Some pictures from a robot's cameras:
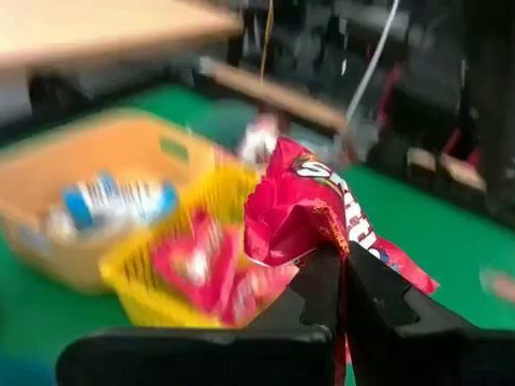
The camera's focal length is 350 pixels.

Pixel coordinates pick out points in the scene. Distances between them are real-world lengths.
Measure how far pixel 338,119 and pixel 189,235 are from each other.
410 mm
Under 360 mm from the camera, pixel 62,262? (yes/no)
Yes
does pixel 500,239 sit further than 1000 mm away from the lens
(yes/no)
No
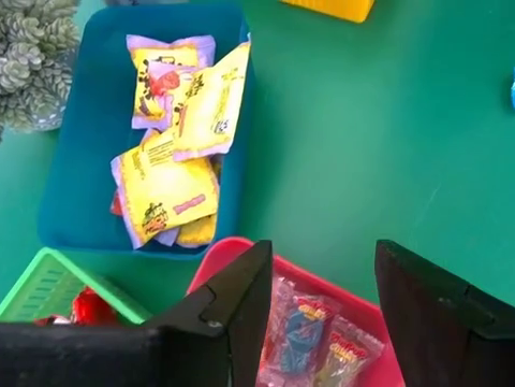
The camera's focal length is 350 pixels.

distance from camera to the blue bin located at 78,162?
269 mm
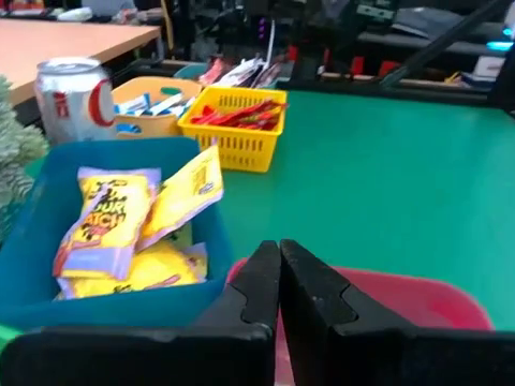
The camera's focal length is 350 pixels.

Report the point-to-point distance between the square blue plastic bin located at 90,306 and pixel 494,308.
278 mm
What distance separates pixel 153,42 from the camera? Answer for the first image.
704 mm
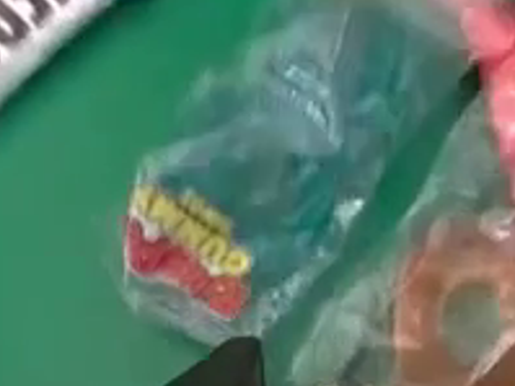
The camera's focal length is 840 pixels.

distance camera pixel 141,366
123 mm
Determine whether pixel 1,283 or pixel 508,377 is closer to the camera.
Pixel 508,377
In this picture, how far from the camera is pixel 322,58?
126 mm
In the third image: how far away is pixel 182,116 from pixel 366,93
428 mm
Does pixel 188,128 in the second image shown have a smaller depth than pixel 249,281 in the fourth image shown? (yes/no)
No
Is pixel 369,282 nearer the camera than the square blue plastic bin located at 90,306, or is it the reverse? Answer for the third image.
The square blue plastic bin located at 90,306
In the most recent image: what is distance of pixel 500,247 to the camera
117 mm
